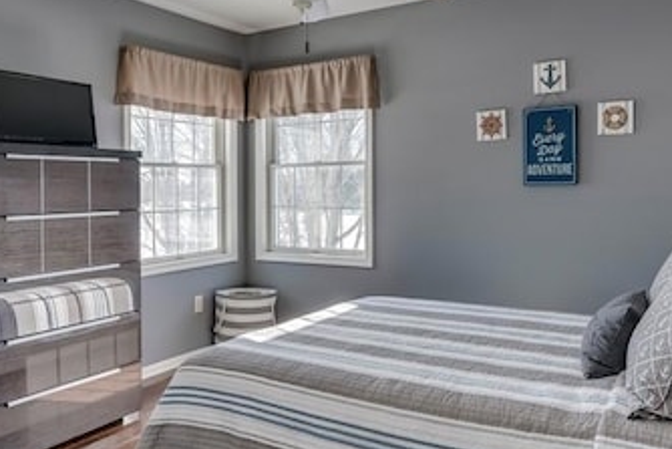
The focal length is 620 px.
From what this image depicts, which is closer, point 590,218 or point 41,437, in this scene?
point 41,437

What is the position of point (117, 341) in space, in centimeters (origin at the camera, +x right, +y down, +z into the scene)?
(-120, 63, 344)

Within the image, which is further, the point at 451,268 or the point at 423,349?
the point at 451,268

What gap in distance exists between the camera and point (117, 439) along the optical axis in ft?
10.8

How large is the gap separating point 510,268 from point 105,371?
2.44 meters

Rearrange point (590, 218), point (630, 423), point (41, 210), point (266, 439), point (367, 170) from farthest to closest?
point (367, 170)
point (590, 218)
point (41, 210)
point (266, 439)
point (630, 423)

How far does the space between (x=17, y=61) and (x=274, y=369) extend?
236cm

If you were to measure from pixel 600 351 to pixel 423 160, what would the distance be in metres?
2.30

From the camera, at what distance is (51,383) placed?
3100mm

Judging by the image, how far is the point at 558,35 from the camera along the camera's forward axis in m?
3.65

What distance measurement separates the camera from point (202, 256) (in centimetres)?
466

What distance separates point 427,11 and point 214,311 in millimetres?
2668

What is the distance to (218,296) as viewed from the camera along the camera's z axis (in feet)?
15.3

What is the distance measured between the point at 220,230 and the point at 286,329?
2.18 meters

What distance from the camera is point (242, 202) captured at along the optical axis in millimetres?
4938

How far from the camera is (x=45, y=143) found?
10.9 feet

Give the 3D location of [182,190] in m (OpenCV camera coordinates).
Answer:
(-1.13, -0.26, 4.53)

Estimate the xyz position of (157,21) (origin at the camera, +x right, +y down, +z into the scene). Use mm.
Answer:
(-1215, -1393, 4166)

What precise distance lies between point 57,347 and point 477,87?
2864 mm

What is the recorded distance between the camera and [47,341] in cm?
308

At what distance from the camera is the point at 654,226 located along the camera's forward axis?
11.3 feet

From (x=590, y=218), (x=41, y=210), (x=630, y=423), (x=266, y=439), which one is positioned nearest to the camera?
(x=630, y=423)
